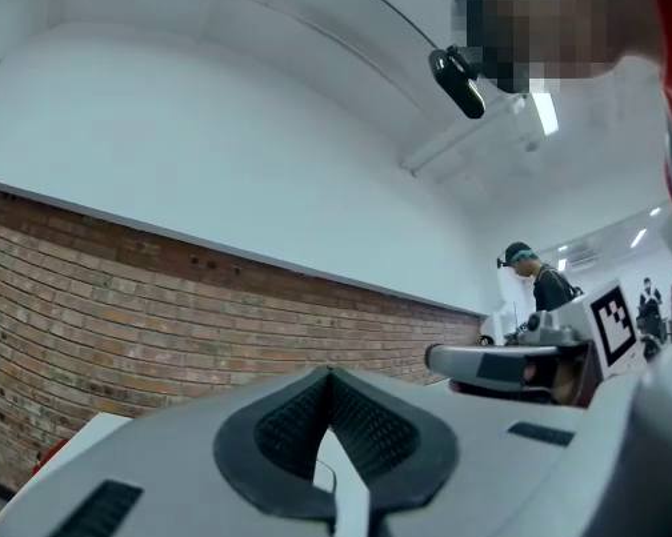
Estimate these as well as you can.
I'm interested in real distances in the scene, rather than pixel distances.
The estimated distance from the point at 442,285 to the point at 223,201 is 1.83 metres.
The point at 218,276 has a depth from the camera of 0.83 metres.
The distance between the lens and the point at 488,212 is 3.01 metres.
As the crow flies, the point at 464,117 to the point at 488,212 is 2.12 metres.
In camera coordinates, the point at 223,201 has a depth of 0.80 metres.
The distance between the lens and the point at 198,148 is 0.78 metres.
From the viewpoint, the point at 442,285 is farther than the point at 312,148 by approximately 0.52 metres.
